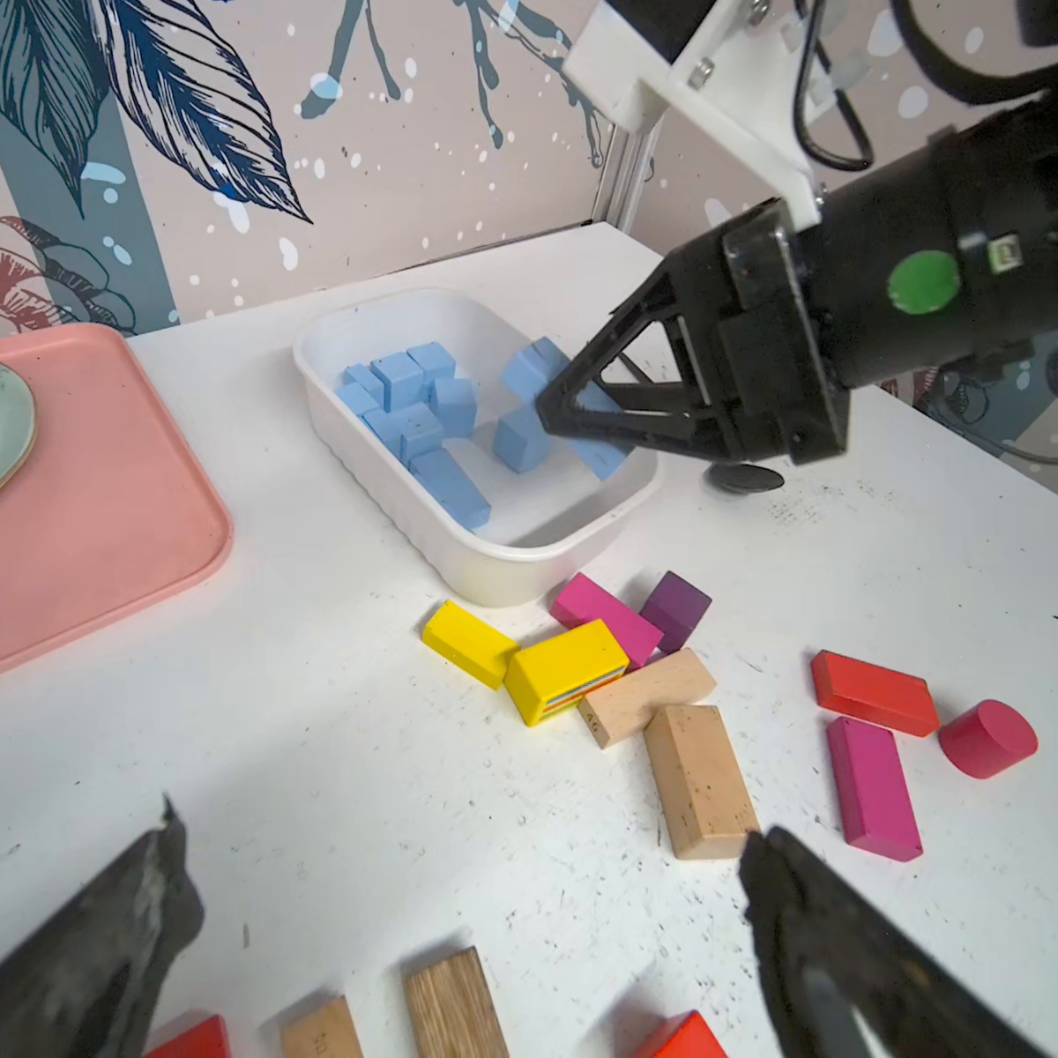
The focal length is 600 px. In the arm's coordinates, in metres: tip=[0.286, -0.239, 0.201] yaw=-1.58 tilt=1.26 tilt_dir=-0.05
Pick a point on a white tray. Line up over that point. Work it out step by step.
White tray: pixel (562, 512)
Spot straight below the gripper: (399, 1030)
Offset right in the image: about 0.095 m
Offset up in the image: about 0.268 m
Image right, in the arm's axes = (cos(yaw), sin(yaw)) = (cos(-1.58), sin(-1.58)) = (-0.009, -1.000)
Image up, in the arm's axes = (-sin(yaw), cos(yaw)) = (1.000, -0.009)
Move = offset right * image right + offset up * image up = 0.095 * (-0.009, -1.000) + 0.268 * (1.000, -0.009) = (0.267, -0.097) m
New position = tip + move = (0.286, -0.239) + (0.267, -0.097) = (0.553, -0.336) m
Length of the move = sqrt(0.267^2 + (-0.097)^2) = 0.284 m
Lined up already (within 0.02 m)? 0.284 >= 0.02, so no
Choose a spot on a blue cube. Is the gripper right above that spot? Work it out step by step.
Blue cube: pixel (520, 438)
Spot straight below the gripper: (399, 1030)
Offset right in the image: about 0.062 m
Offset up in the image: about 0.304 m
Image right, in the arm's axes = (cos(yaw), sin(yaw)) = (cos(-1.58), sin(-1.58)) = (-0.009, -1.000)
Image up, in the arm's axes = (-sin(yaw), cos(yaw)) = (1.000, -0.009)
Move = offset right * image right + offset up * image up = 0.062 * (-0.009, -1.000) + 0.304 * (1.000, -0.009) = (0.303, -0.065) m
New position = tip + move = (0.286, -0.239) + (0.303, -0.065) = (0.589, -0.304) m
Length of the move = sqrt(0.303^2 + (-0.065)^2) = 0.310 m
Lined up (within 0.02 m)? 0.310 >= 0.02, so no
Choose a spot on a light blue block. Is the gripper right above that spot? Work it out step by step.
Light blue block: pixel (450, 391)
Spot straight below the gripper: (399, 1030)
Offset right in the image: about 0.011 m
Offset up in the image: about 0.345 m
Image right, in the arm's axes = (cos(yaw), sin(yaw)) = (cos(-1.58), sin(-1.58)) = (-0.009, -1.000)
Image up, in the arm's axes = (-sin(yaw), cos(yaw)) = (1.000, -0.009)
Move = offset right * image right + offset up * image up = 0.011 * (-0.009, -1.000) + 0.345 * (1.000, -0.009) = (0.345, -0.014) m
New position = tip + move = (0.286, -0.239) + (0.345, -0.014) = (0.631, -0.253) m
Length of the move = sqrt(0.345^2 + (-0.014)^2) = 0.345 m
Lined up (within 0.02 m)? 0.345 >= 0.02, so no
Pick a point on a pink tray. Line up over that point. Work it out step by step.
Pink tray: pixel (103, 531)
Spot straight below the gripper: (399, 1030)
Offset right in the image: about -0.193 m
Offset up in the image: about 0.215 m
Image right, in the arm's axes = (cos(yaw), sin(yaw)) = (cos(-1.58), sin(-1.58)) = (-0.009, -1.000)
Image up, in the arm's axes = (-sin(yaw), cos(yaw)) = (1.000, -0.009)
Move = offset right * image right + offset up * image up = -0.193 * (-0.009, -1.000) + 0.215 * (1.000, -0.009) = (0.217, 0.191) m
New position = tip + move = (0.286, -0.239) + (0.217, 0.191) = (0.503, -0.048) m
Length of the move = sqrt(0.217^2 + 0.191^2) = 0.289 m
Lined up already (within 0.02 m)? 0.289 >= 0.02, so no
